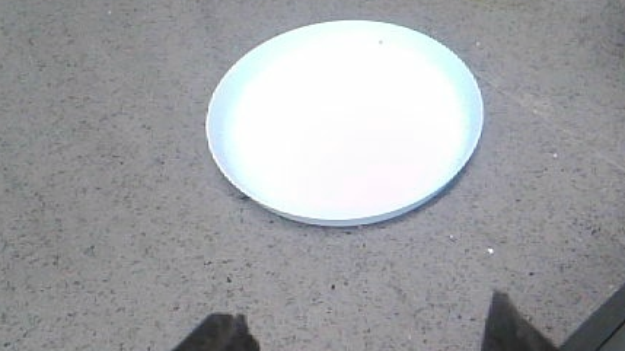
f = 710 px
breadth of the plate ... 18 centimeters.
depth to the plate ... 49 centimeters.
